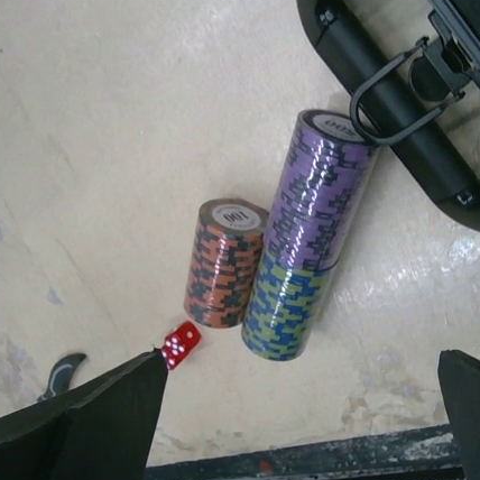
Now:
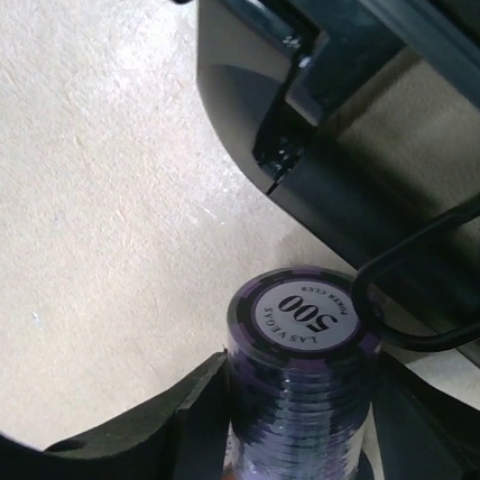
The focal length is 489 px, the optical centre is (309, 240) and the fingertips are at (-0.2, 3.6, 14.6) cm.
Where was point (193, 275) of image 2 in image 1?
[256, 108]
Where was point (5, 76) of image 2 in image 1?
out of view
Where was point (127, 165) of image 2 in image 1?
[235, 29]
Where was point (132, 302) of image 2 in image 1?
[211, 125]
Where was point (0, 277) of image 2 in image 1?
[127, 101]
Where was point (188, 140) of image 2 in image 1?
[276, 18]
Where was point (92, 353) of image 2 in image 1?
[171, 165]
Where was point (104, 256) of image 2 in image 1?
[203, 90]
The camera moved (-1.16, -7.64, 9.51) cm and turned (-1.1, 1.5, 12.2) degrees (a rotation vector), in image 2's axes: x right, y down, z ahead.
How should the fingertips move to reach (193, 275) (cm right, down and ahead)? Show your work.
Match in image 1: (256, 108)
Lens distortion: small
Corrected for the turn = (256, 108) rotated by (1.1, -1.5, -12.2) degrees = (215, 113)
Shift in y = 113 - 275 = -162 px
Pixels from centre = 113 - 240 = -127 px
Depth = (focal length * move down - pixels from centre * move ahead) / shift = (489 * (-7.64) - (-127) * 9.51) / (-162) = (-3735.96 - (-1207.77)) / (-162) = -2528.19 / (-162) = 15.6 cm
Right of the camera = (x - centre x) * depth / focal length = (193 - 309) * 15.6 / 489 = -3.7 cm
Down from the camera = (y - centre y) * depth / focal length = (275 - 240) * 15.6 / 489 = 1.1 cm
From the fingertips = (right, down, depth) - fingertips = (-3.7, 1.1, 15.6) - (-0.2, 3.6, 14.6) = (-3.5, -2.5, 1.0) cm
Would the fingertips close on that exact spot? no
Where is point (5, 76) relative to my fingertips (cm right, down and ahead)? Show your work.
Match in image 1: out of view, so can't triangulate
Estimated depth ≈ 13.7 cm
Right of the camera = (x - centre x) * depth / focal length = (5 - 309) * 13.7 / 489 = -8.5 cm
Down from the camera = (y - centre y) * depth / focal length = (76 - 240) * 13.7 / 489 = -4.6 cm
From the fingertips = (right, down, depth) - fingertips = (-8.5, -4.6, 13.7) - (-0.2, 3.6, 14.6) = (-8.3, -8.2, -0.9) cm
Would the fingertips close on that exact spot? no
